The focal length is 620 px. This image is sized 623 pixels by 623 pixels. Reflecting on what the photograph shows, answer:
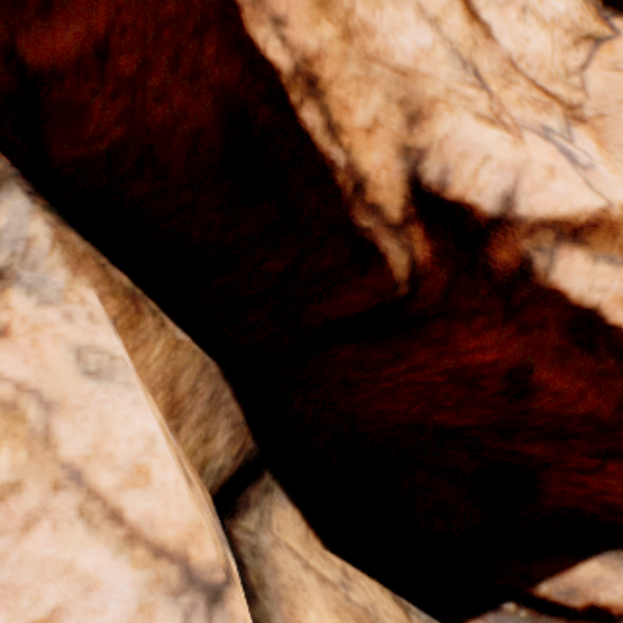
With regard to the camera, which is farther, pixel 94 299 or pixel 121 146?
pixel 121 146

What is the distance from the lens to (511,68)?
623cm

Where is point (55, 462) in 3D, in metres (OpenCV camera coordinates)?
(-1.39, 0.82, 3.18)

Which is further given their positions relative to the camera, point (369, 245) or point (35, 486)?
point (369, 245)

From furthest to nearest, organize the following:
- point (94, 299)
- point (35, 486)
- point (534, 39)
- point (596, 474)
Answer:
point (534, 39)
point (596, 474)
point (94, 299)
point (35, 486)

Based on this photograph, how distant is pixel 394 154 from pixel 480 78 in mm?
1480

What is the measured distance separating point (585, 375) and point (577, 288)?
74 centimetres

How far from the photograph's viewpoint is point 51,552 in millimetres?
2861

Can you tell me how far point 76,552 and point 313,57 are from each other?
11.7 ft

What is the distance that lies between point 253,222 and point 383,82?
1395mm

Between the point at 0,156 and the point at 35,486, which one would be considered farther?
the point at 0,156

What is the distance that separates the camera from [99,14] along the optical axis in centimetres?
410

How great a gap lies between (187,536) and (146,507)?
0.28 meters

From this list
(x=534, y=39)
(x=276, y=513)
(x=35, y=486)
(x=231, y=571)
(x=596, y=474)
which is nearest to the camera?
(x=35, y=486)

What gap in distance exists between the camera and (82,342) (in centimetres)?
382

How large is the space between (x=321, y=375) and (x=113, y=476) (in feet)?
9.04

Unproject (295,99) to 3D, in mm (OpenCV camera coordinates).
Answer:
(-132, -1445, 4436)

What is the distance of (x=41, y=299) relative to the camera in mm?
3912

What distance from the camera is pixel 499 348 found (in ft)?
16.8

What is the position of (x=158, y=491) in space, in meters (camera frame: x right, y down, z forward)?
(-0.88, 1.03, 3.39)

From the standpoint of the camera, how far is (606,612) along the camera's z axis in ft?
20.2

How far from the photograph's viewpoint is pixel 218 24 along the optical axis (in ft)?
13.3

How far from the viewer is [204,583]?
3168mm
